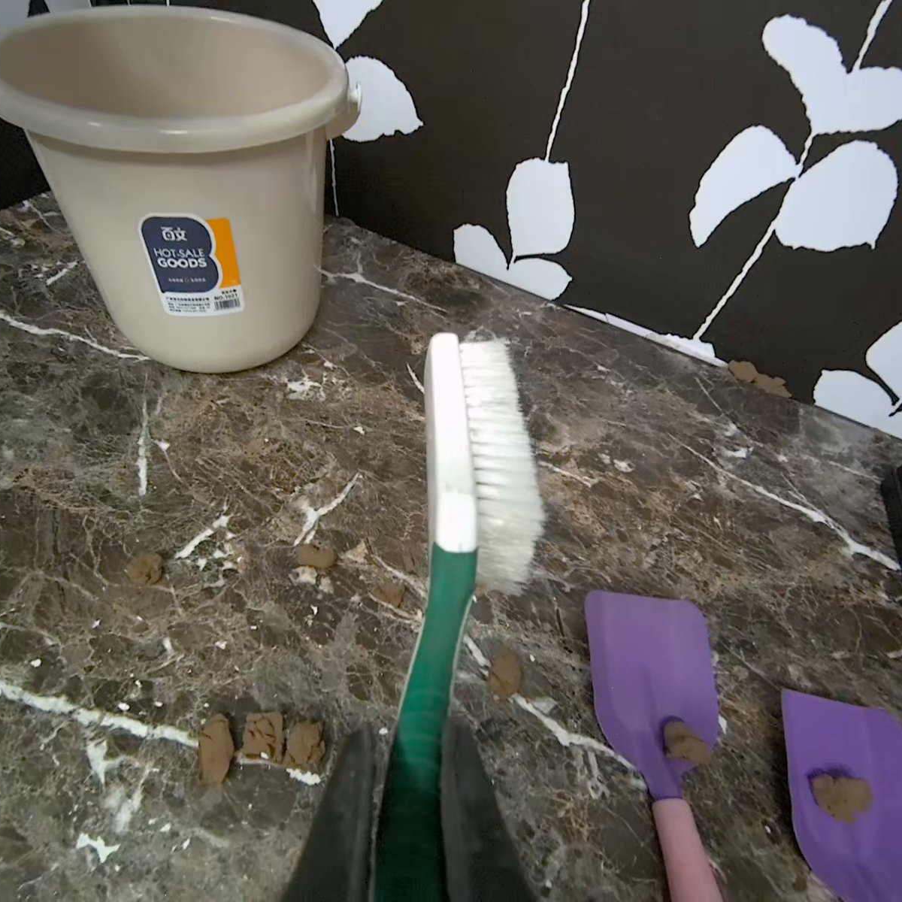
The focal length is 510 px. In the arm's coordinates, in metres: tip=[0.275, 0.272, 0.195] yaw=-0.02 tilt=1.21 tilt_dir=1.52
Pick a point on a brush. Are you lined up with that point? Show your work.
Brush: at (487, 512)
Spot straight below the gripper: (405, 751)
Error right in the picture ≈ 0.020 m
Error up in the picture ≈ 0.049 m
Picture right, in the arm's axes = (cos(yaw), sin(yaw)) = (cos(-0.02), sin(-0.02)) = (1.000, -0.020)
Picture up, in the arm's axes = (-sin(yaw), cos(yaw)) = (0.020, 1.000)
Move = error right · picture right + error up · picture up = 0.020 · (1.000, -0.020) + 0.049 · (0.020, 1.000) = (0.021, 0.049) m
Goal = tip + move = (0.275, 0.272) + (0.021, 0.049) = (0.296, 0.321) m
Length of the move = √(0.021² + 0.049²) = 0.053 m
Lined up (within 0.02 m)? 0.053 ≥ 0.02, so no
